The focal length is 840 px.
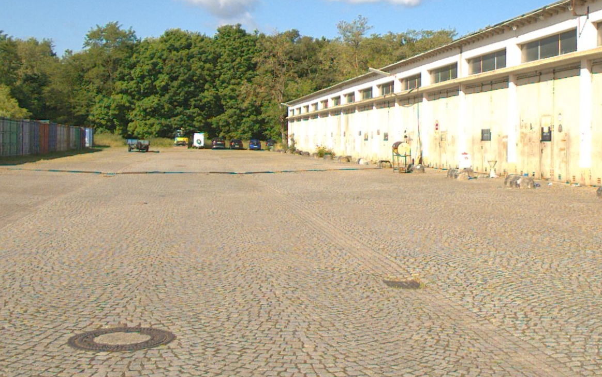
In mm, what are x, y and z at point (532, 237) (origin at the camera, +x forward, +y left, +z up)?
(12958, -3617, -736)

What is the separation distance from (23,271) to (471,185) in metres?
17.8

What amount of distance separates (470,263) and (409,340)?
14.2 ft

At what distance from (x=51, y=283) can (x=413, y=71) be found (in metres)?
38.0

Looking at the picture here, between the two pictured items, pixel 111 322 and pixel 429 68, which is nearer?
pixel 111 322

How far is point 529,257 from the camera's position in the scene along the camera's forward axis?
1102cm

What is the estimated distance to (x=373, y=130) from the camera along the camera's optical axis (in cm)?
5502

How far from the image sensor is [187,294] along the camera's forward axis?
8.27 metres

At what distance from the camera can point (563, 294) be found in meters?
8.59

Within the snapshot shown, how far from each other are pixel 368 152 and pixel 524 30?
92.3 feet

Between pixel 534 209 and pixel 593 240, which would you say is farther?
pixel 534 209

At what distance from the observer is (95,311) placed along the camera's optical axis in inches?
293

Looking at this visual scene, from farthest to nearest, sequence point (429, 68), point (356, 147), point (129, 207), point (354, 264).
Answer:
point (356, 147) > point (429, 68) > point (129, 207) > point (354, 264)

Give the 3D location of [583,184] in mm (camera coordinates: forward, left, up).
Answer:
(25197, -8657, 118)

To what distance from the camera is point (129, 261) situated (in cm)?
1054

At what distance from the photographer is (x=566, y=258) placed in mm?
10806

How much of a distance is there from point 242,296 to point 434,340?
233 cm

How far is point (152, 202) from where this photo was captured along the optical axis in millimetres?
20128

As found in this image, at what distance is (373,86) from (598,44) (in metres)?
30.5

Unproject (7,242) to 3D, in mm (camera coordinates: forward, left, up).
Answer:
(12947, 4423, -775)

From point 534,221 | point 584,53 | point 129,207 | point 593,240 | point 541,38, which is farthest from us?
point 541,38

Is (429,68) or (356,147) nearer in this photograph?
(429,68)

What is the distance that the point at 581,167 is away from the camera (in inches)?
1017
